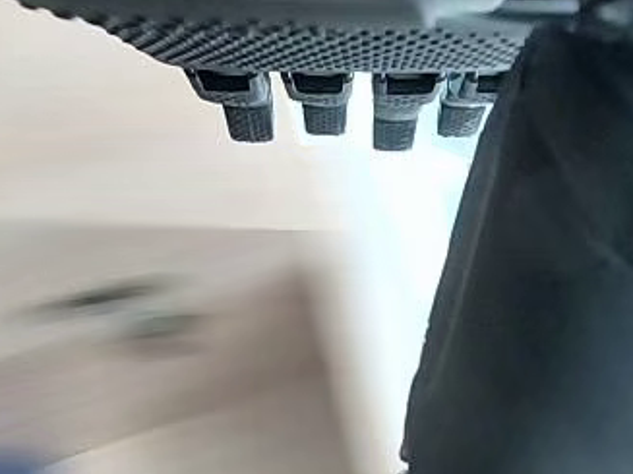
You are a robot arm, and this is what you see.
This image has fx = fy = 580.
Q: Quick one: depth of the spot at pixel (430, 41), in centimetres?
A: about 7.2 centimetres
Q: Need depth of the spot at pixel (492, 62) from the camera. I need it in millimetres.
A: about 78 millimetres
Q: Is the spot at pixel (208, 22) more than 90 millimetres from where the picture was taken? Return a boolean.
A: false
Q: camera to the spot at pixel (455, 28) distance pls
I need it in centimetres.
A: about 6.7 centimetres
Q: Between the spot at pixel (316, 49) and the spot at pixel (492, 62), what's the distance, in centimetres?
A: about 2.4 centimetres
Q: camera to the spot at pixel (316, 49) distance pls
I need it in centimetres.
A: about 8.0 centimetres
